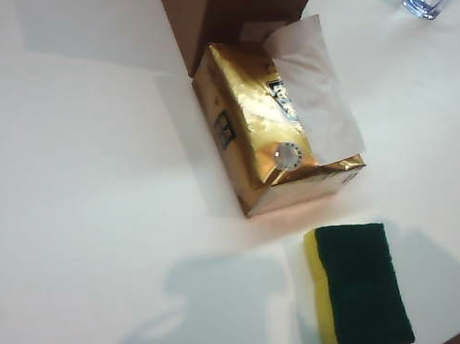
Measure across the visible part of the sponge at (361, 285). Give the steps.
Actual span: about 7.0 cm
Opposite edges: (315, 296), (395, 278)
Span in pixels = sqrt((395 - 315)^2 + (296 - 278)^2) = 82 px
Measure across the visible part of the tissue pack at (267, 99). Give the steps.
Actual span: about 14.1 cm
Opposite edges: (245, 43), (308, 199)
Span in pixels = sqrt((308 - 245)^2 + (199 - 43)^2) = 168 px
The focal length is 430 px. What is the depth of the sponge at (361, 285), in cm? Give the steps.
Depth = focal length * actual span / span in pixels = 430 * 7.0 / 82 = 36.7 cm
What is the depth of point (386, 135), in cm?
46.3
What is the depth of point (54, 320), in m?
0.280
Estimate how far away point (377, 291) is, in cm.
35.0
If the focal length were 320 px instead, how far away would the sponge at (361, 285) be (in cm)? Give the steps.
Depth = focal length * actual span / span in pixels = 320 * 7.0 / 82 = 27.3 cm
